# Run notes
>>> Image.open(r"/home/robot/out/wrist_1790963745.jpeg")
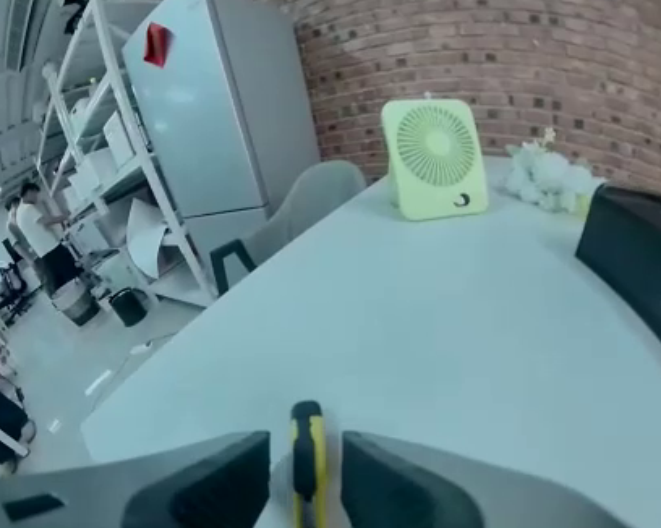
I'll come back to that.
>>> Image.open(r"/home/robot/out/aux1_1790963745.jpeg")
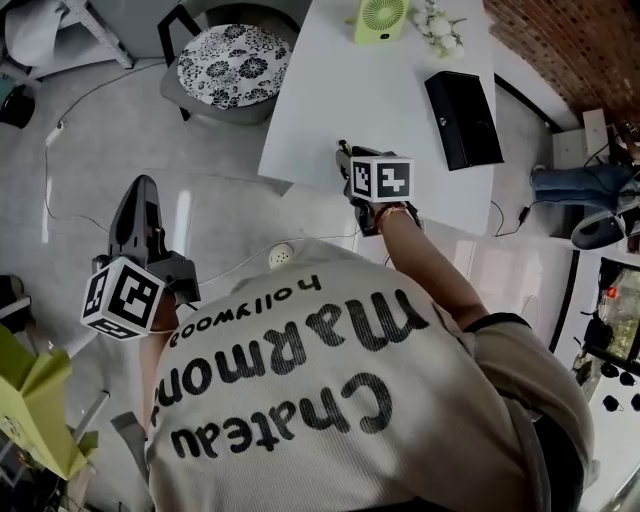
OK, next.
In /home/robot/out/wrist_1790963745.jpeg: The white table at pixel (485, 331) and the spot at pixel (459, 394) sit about 5.5 cm from each other.
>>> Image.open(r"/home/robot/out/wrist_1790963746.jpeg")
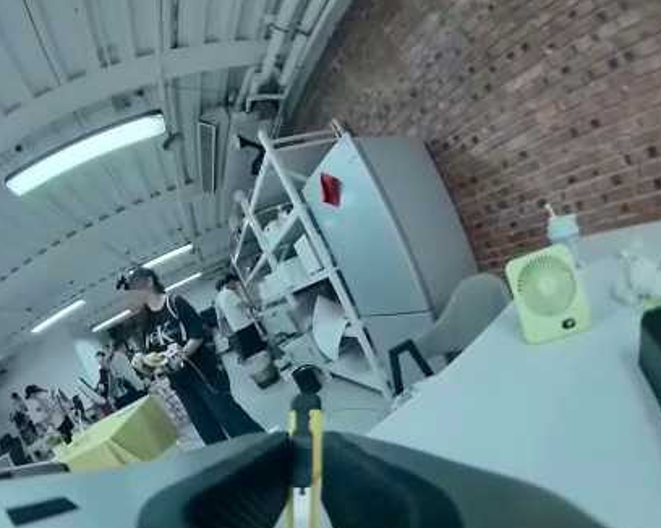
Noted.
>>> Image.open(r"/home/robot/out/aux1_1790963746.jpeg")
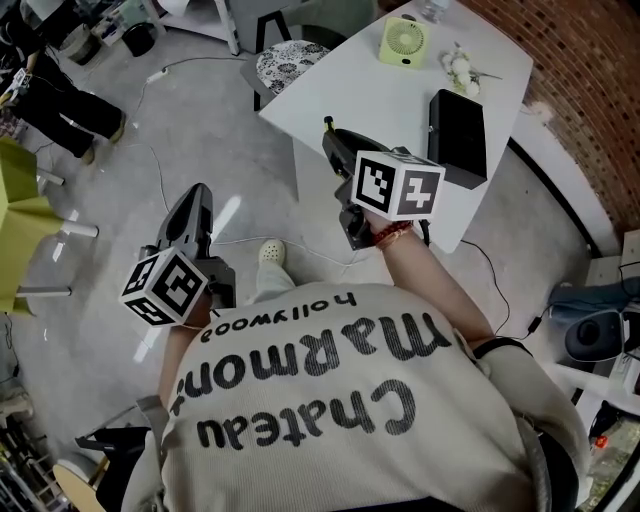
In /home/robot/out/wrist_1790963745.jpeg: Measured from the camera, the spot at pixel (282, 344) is 16.6 cm away.
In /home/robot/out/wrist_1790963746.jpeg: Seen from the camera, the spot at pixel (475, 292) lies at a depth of 80.1 cm.
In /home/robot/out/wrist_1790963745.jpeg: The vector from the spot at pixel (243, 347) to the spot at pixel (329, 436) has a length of 9.5 cm.
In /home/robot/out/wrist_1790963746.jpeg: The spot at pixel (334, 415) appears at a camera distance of 165.4 cm.
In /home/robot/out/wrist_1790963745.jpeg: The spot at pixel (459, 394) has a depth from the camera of 11.3 cm.
